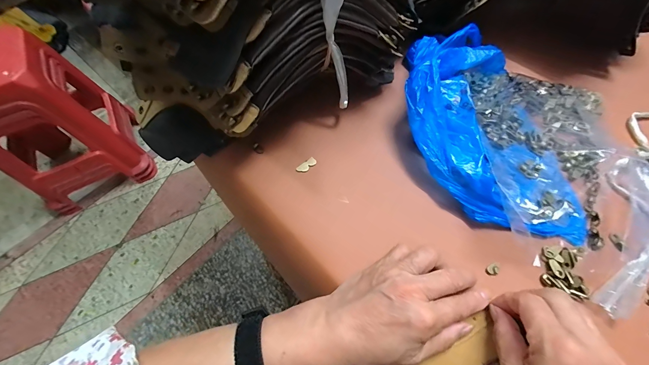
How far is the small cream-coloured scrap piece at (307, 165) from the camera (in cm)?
32.1
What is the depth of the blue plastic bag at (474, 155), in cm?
29.4
